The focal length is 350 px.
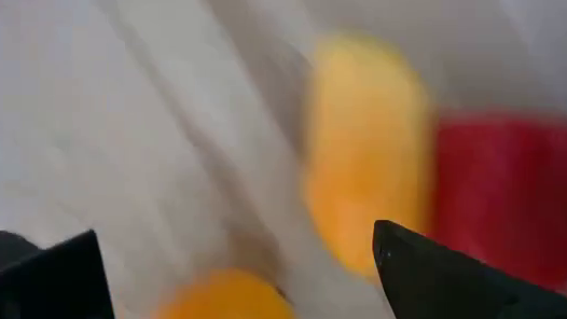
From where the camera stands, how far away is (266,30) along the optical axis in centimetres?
19.8

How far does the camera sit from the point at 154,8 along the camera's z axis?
0.195m

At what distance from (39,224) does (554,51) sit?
31.2 cm

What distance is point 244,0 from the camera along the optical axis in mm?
197

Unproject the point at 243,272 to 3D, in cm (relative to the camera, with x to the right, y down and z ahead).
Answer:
(-2.4, 6.5, 19.9)

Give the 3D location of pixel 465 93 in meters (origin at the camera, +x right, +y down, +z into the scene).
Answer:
(0.103, -0.037, 0.204)

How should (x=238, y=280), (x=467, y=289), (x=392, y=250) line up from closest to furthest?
(x=467, y=289) < (x=392, y=250) < (x=238, y=280)

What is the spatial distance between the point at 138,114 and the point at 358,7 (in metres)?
0.138

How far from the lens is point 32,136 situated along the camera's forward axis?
0.193 m

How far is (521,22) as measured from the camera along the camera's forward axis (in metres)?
0.205

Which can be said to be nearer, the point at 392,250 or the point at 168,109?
the point at 392,250

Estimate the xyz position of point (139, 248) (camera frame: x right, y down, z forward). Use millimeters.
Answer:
(-84, 52, 197)

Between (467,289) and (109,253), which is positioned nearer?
(467,289)

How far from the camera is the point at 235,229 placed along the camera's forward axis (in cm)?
19.9

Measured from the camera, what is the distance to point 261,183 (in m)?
0.200

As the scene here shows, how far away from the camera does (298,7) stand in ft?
0.653

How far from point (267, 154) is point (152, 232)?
81 mm

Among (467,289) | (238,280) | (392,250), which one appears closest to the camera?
(467,289)

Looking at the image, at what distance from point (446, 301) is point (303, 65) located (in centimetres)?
15.4

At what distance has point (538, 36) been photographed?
0.206m

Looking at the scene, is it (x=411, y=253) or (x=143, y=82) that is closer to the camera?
(x=411, y=253)

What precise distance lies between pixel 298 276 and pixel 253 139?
83 mm

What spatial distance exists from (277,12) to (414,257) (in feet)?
0.524
